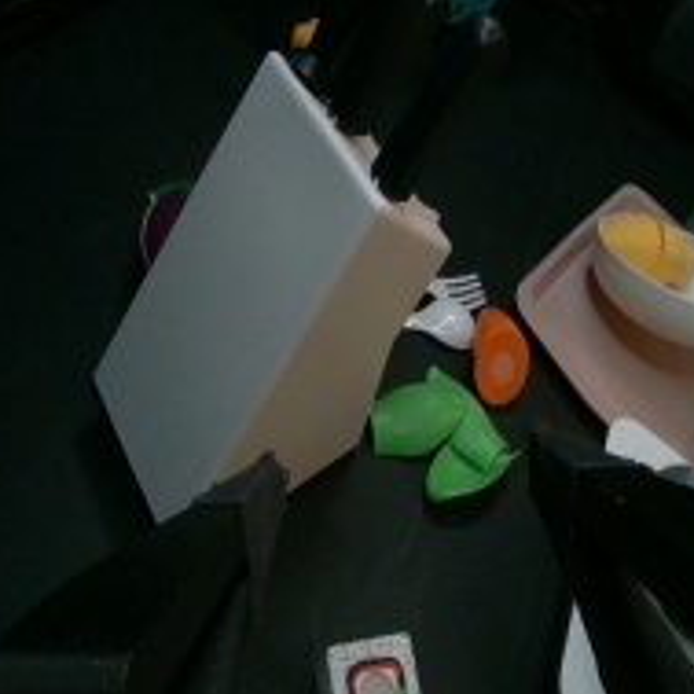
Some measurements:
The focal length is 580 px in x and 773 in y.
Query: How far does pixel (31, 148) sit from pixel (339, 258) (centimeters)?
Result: 30.1cm
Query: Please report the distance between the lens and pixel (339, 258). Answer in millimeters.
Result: 232mm
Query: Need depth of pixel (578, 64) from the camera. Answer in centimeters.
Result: 68.2cm
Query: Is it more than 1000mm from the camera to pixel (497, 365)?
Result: No
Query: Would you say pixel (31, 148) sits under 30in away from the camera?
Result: Yes
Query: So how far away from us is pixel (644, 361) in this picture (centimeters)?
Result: 45.8cm
